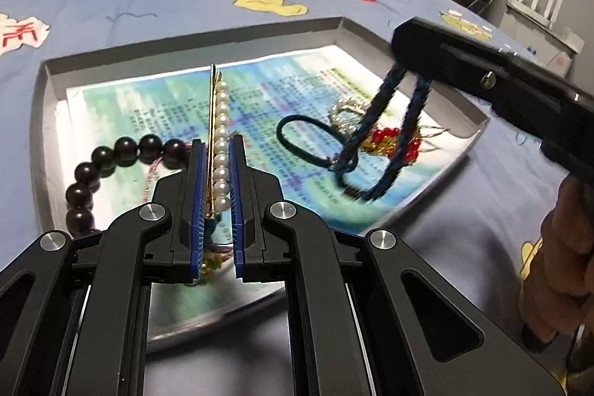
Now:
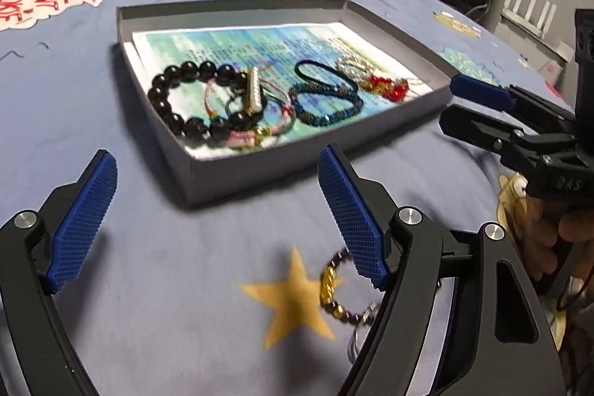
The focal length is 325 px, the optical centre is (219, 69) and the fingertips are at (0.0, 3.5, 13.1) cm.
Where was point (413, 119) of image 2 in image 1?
[429, 194]
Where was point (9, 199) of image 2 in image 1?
out of view
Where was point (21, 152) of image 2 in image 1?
out of view
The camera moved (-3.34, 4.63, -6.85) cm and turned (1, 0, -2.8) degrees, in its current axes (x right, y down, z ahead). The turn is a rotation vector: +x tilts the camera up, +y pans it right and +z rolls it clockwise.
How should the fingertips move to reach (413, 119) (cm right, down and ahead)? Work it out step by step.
In image 1: (429, 194)
Lens distortion: too large to triangulate
Depth by eye ~ 23.0 cm
Right of the camera ~ 16.0 cm
Down from the camera ~ 4.1 cm
Offset = (right, down, depth) - fingertips = (16.0, 4.1, 23.0) - (0.0, 3.5, 13.1) = (16.0, 0.6, 9.9) cm
Is that point where the fingertips would close? no
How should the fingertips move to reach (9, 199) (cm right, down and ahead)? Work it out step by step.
In image 1: out of view, so can't triangulate
Depth by eye ~ 12.8 cm
Right of the camera ~ -10.5 cm
Down from the camera ~ 6.5 cm
Offset = (right, down, depth) - fingertips = (-10.5, 6.5, 12.8) - (0.0, 3.5, 13.1) = (-10.5, 3.0, -0.3) cm
Is that point where the fingertips would close? no
